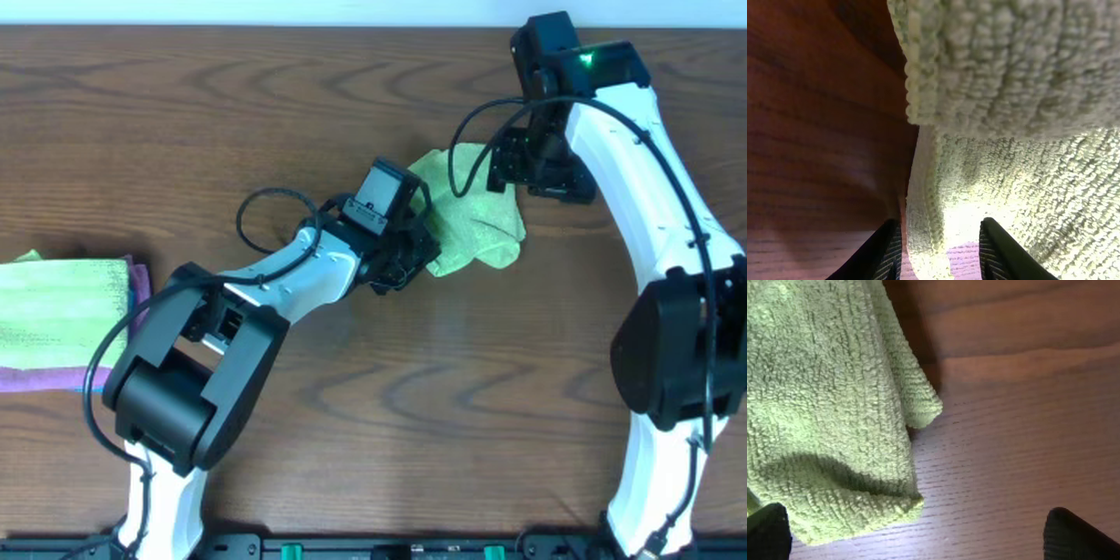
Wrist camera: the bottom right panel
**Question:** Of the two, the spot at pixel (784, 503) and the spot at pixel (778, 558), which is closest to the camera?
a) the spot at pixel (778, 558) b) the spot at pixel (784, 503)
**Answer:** a

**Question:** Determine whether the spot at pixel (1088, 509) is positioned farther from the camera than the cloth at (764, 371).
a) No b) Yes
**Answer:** b

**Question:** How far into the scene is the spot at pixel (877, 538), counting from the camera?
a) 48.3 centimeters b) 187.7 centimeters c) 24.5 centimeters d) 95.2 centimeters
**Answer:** c

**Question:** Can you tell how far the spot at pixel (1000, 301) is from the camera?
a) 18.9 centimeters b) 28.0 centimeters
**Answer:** a

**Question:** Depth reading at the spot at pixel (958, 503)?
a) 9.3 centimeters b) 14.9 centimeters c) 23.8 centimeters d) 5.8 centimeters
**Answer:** c

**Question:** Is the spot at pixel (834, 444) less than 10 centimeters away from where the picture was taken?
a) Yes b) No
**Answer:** b

